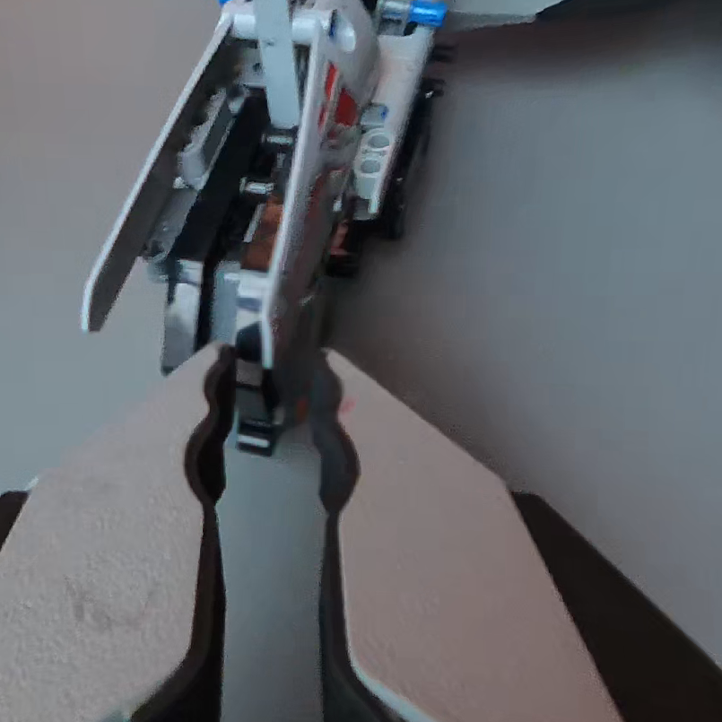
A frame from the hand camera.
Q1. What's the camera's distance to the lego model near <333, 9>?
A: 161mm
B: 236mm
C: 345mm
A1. A: 161mm

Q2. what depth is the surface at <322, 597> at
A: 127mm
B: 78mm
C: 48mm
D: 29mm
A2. B: 78mm

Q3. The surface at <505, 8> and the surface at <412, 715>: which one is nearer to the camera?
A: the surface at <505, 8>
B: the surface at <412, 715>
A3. B: the surface at <412, 715>

